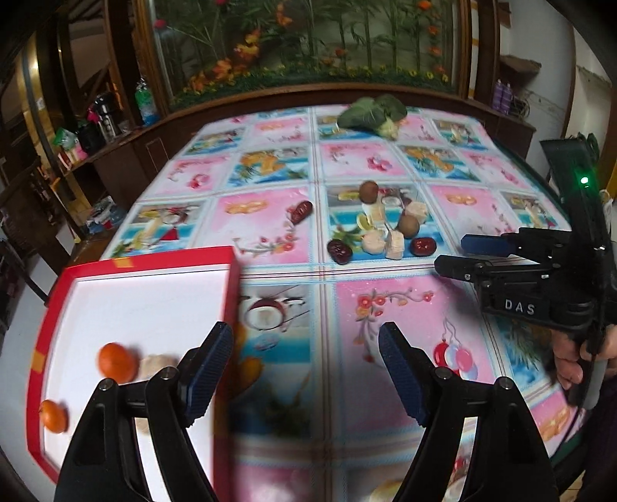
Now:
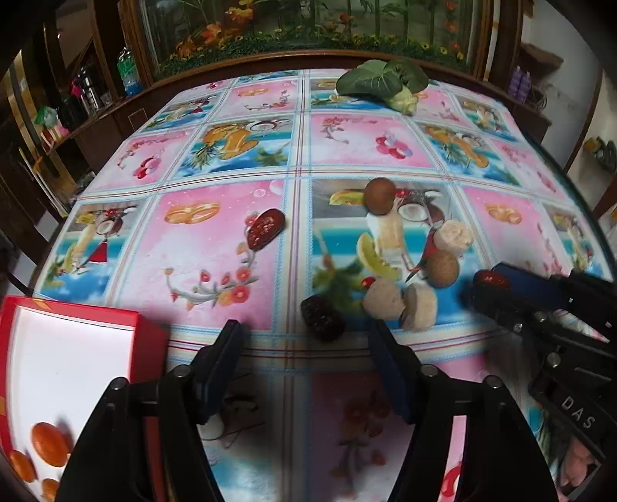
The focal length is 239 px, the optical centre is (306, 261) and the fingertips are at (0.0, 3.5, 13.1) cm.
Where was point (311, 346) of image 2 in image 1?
[333, 268]
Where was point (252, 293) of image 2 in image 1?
[296, 245]
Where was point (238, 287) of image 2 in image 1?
[287, 243]
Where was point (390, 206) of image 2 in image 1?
[375, 196]
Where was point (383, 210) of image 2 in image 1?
[372, 199]
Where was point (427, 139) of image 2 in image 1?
[404, 157]
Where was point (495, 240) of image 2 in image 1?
[451, 214]
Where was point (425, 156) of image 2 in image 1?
[402, 168]
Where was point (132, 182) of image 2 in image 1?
[188, 190]
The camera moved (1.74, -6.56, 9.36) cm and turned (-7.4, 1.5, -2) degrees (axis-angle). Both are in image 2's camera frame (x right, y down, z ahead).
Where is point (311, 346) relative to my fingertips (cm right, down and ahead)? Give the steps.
Match in image 1: (333, 268)
Lens distortion: small
Corrected for the turn = (333, 268) rotated by (7.4, -1.5, 2) degrees = (327, 238)
Disparity in y = 238 - 346 = -108 px
Pixels from centre = 238 - 261 = -23 px
Depth = (focal length * move down - pixels from centre * move ahead) / disparity = (239 * (-6.56) - (-23) * 9.36) / (-108) = (-1567.84 - (-215.28)) / (-108) = -1352.56 / (-108) = 12.5 cm
Right of the camera ~ 0.3 cm
Down from the camera ~ 4.7 cm
From the fingertips = (right, down, depth) - fingertips = (0.3, 4.7, 12.5) - (0.0, 3.5, 13.1) = (0.3, 1.2, -0.6) cm
Between the fingers? maybe
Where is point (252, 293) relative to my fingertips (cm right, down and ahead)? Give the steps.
Match in image 1: (296, 245)
Lens distortion: small
Corrected for the turn = (296, 245) rotated by (7.4, -1.5, 2) degrees = (291, 213)
Disparity in y = 213 - 293 = -80 px
Pixels from centre = 213 - 261 = -48 px
Depth = (focal length * move down - pixels from centre * move ahead) / disparity = (239 * (-6.56) - (-48) * 9.36) / (-80) = (-1567.84 - (-449.28)) / (-80) = -1118.56 / (-80) = 14.0 cm
Right of the camera = (x - centre x) * depth / focal length = (252 - 306) * 14.0 / 239 = -3.2 cm
Down from the camera = (y - centre y) * depth / focal length = (293 - 261) * 14.0 / 239 = 1.9 cm
From the fingertips = (right, down, depth) - fingertips = (-3.2, 1.9, 14.0) - (0.0, 3.5, 13.1) = (-3.2, -1.6, 0.9) cm
Between the fingers? maybe
